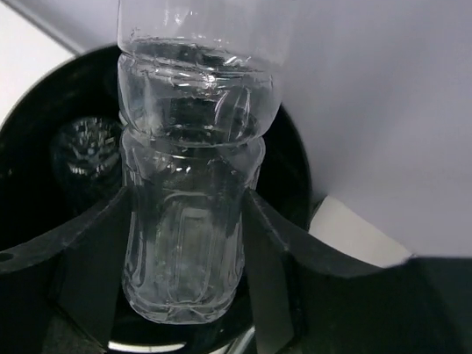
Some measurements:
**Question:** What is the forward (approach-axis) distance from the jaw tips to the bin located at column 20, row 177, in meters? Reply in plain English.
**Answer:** The approach-axis offset between the TCP and the bin located at column 20, row 177 is 0.040 meters.

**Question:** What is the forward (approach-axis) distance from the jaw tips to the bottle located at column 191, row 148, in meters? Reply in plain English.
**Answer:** The approach-axis offset between the TCP and the bottle located at column 191, row 148 is 0.013 meters.

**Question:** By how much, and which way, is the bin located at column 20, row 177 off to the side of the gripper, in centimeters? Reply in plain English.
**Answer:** Taken left-right from the claw, the bin located at column 20, row 177 is located 10.3 centimeters left.

